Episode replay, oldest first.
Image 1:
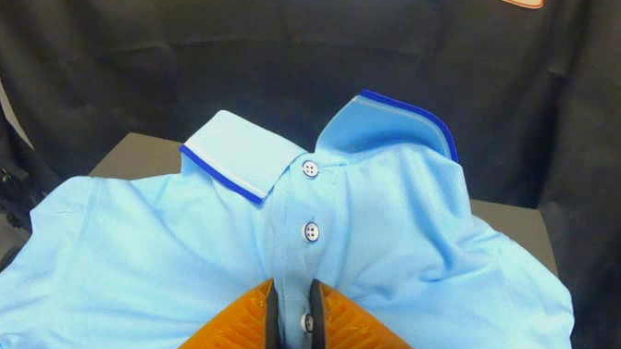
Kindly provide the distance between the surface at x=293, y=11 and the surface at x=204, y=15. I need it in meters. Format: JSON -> {"estimate_m": 0.210}
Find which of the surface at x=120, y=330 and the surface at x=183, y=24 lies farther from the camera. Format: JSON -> {"estimate": "surface at x=183, y=24"}
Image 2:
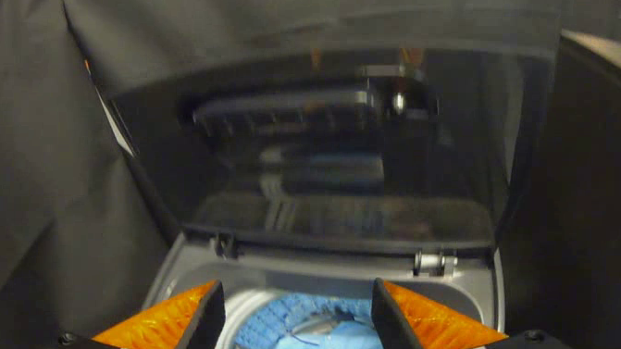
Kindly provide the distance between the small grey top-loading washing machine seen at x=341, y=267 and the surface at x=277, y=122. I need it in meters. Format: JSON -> {"estimate_m": 0.183}
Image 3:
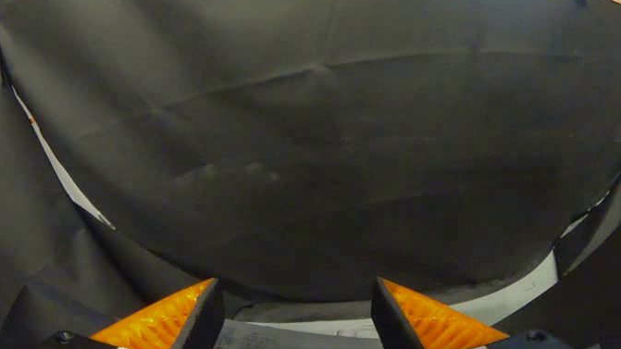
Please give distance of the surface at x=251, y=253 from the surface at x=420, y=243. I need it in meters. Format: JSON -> {"estimate_m": 0.477}
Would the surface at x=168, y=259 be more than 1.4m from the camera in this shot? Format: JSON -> {"estimate": false}
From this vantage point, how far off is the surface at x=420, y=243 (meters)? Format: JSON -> {"estimate_m": 0.812}
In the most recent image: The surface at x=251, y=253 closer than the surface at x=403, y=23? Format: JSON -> {"estimate": false}
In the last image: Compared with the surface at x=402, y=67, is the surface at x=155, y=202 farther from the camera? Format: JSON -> {"estimate": true}
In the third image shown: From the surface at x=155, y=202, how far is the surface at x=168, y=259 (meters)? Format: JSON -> {"estimate_m": 0.242}
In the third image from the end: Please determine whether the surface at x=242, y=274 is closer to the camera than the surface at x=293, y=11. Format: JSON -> {"estimate": true}
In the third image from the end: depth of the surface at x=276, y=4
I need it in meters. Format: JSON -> {"estimate_m": 0.564}
